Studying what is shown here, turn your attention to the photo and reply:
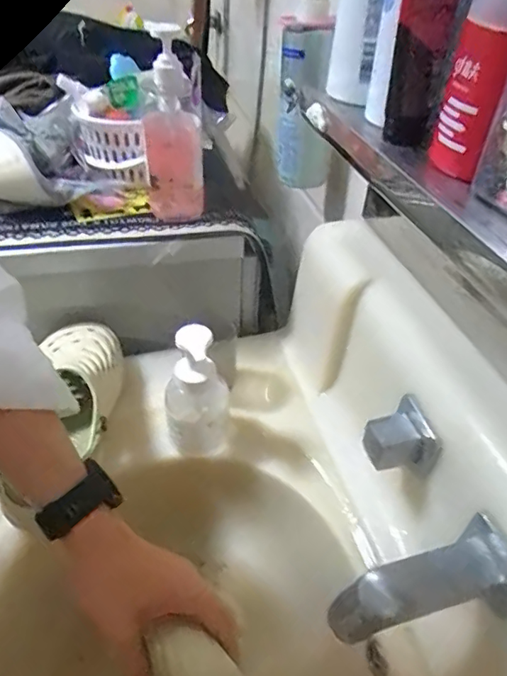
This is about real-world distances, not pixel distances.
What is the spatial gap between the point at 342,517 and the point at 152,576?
0.719 ft

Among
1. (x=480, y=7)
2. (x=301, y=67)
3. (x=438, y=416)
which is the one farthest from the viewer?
(x=301, y=67)

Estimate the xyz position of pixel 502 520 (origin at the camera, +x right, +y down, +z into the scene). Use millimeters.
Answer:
(178, 131, 359)

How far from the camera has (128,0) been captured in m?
1.683

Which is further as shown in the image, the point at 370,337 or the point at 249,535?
the point at 249,535

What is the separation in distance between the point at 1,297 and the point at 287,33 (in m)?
0.443

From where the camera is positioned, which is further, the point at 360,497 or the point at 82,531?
the point at 360,497

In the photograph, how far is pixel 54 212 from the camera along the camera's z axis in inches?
24.46

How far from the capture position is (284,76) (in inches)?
24.17

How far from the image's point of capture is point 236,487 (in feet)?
2.036

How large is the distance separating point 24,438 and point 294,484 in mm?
286

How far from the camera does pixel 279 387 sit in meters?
0.645

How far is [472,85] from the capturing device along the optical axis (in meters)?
0.313

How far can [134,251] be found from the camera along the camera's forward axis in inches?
25.04

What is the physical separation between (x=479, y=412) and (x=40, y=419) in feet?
1.117

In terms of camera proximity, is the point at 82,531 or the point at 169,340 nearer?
the point at 82,531

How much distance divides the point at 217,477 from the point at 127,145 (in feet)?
1.413

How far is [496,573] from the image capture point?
343 mm

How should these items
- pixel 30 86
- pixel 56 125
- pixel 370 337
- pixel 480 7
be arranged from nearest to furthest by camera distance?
pixel 480 7, pixel 370 337, pixel 56 125, pixel 30 86

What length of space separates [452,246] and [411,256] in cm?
22.7

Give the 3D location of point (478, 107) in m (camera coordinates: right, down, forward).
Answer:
(0.138, -0.142, 0.313)

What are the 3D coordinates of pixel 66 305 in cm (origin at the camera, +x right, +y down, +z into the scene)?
(-24.2, -4.2, 66.1)

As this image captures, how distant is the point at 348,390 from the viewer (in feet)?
1.871
